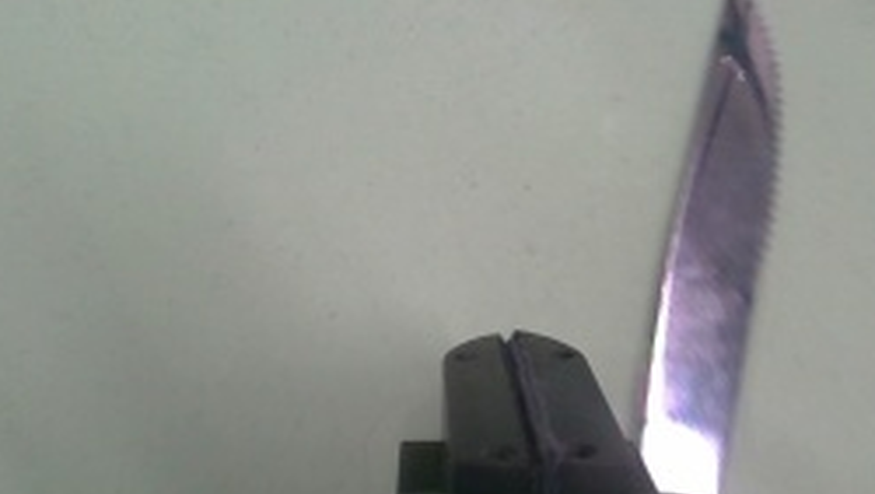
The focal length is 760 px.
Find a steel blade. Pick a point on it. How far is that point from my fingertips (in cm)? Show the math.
Where the fingertips would meet: at (496, 397), depth: about 11.2 cm
Steel blade: at (722, 208), depth: about 13.4 cm
Forward = object depth - fingertip depth = 13.4 - 11.2 = 2.2 cm
Right of the fingertips: about 4.2 cm
Down from the fingertips: about -3.2 cm
Distance = sqrt(forward^2 + right^2 + down^2) = sqrt(2.2^2 + 4.2^2 + (-3.2)^2) = 5.7 cm
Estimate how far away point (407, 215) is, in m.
0.139
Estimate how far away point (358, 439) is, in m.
0.133
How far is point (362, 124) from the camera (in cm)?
14.3
